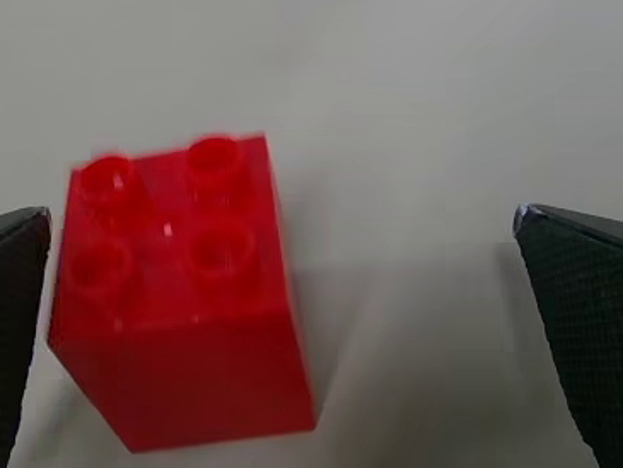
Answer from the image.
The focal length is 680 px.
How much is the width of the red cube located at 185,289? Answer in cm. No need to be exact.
3
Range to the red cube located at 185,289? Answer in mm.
85
